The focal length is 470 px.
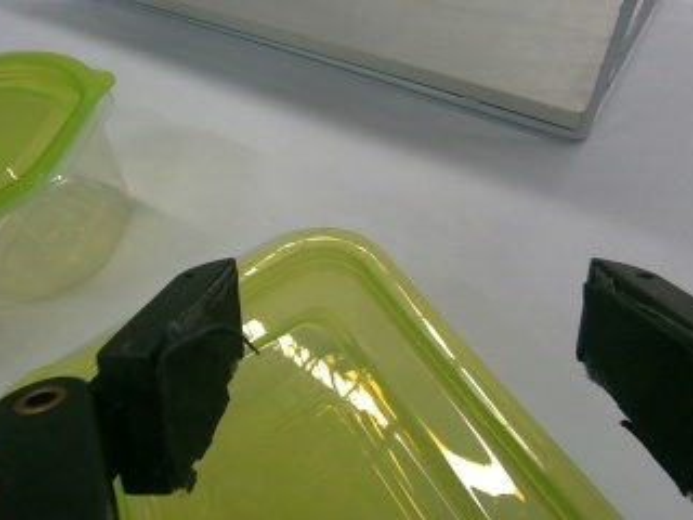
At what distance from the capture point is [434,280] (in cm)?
18.7

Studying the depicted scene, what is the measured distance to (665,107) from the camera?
22.4 cm

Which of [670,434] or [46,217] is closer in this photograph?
[670,434]

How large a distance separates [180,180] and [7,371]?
10.9 cm

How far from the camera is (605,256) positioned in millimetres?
182

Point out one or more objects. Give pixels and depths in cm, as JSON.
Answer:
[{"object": "square green-lidded container", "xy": [345, 412], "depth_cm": 16.1}]

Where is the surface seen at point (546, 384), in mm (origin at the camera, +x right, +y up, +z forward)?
(68, -42, 157)

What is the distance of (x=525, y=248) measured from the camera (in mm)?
189

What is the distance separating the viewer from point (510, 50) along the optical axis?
0.242 metres

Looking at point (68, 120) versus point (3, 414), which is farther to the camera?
point (68, 120)

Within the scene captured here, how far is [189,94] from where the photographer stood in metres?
0.282

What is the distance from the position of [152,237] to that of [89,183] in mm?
59

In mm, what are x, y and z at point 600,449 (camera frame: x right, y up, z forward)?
(80, -59, 143)

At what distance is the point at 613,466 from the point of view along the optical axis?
14.0 centimetres

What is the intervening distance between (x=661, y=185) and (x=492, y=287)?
9.3cm

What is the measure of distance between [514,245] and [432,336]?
54 mm

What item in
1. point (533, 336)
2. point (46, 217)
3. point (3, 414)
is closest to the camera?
point (3, 414)

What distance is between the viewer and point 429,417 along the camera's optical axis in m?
0.157
